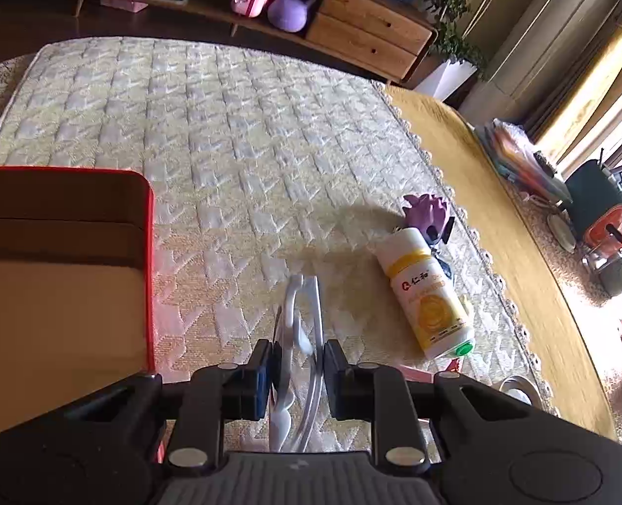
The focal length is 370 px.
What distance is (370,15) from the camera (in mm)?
1332

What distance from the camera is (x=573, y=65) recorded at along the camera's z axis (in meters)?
1.242

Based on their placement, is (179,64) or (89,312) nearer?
(89,312)

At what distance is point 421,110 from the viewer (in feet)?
1.952

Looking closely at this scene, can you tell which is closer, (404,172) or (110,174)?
(110,174)

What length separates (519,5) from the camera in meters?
1.308

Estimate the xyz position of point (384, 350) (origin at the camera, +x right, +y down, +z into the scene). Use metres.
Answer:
(0.058, 0.076, 0.280)

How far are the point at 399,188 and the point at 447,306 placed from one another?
18.7cm

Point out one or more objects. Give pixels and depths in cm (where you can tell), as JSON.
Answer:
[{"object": "red box", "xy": [144, 273]}, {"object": "white bottle", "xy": [427, 294], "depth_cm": 27.8}]

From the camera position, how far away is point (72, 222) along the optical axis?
0.722 feet

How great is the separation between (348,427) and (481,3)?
6.195ft

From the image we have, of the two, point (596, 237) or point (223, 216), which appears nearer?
point (223, 216)

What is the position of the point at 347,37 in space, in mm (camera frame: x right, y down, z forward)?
(166, -937, 1414)

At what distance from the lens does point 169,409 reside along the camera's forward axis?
0.273ft

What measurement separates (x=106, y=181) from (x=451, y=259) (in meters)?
0.336

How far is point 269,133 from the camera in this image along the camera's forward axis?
0.381 metres

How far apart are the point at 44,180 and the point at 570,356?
0.579 m

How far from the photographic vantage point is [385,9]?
1.306 m
